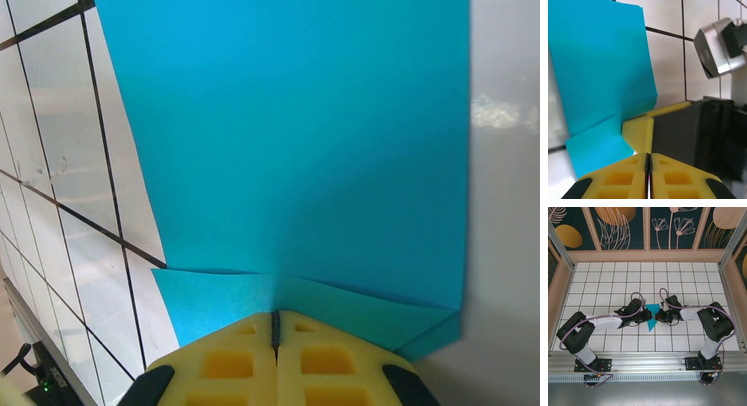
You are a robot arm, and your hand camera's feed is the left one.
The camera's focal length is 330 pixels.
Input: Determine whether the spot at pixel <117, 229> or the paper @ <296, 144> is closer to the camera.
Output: The paper @ <296, 144>
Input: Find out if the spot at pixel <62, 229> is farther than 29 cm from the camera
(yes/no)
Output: No
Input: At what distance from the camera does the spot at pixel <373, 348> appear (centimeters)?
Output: 6.9 cm
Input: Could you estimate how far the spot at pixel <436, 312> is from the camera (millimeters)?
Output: 62 mm
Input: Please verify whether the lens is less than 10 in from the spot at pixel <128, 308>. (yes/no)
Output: Yes
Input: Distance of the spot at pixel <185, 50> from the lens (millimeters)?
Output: 91 mm
